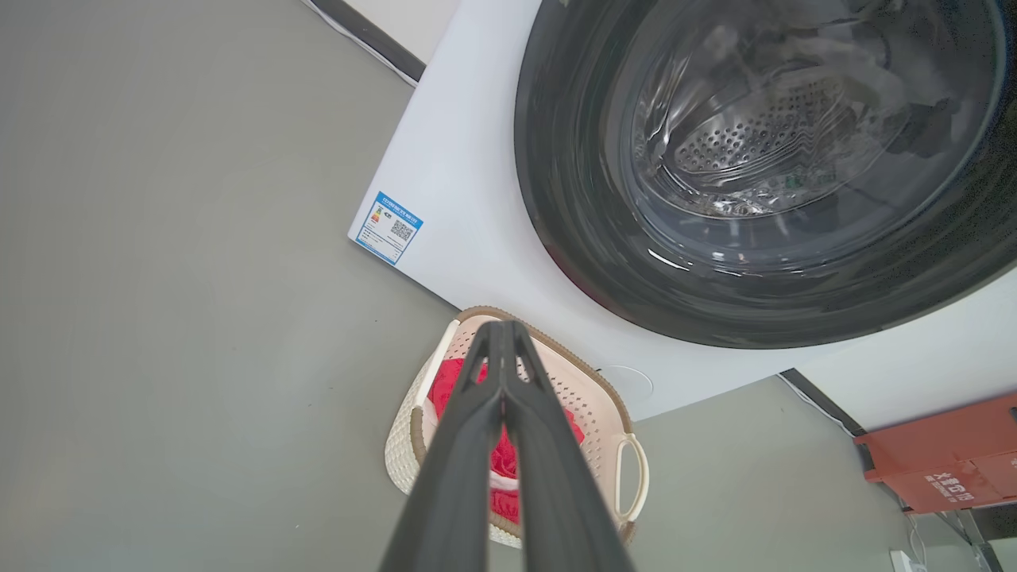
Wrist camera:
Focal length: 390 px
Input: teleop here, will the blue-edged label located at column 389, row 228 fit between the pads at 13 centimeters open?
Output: Yes.
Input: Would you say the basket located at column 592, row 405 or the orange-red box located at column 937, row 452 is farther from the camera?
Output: orange-red box
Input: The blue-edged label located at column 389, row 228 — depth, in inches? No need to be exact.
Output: 23
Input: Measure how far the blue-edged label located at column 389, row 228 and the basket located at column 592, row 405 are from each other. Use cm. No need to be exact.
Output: 40
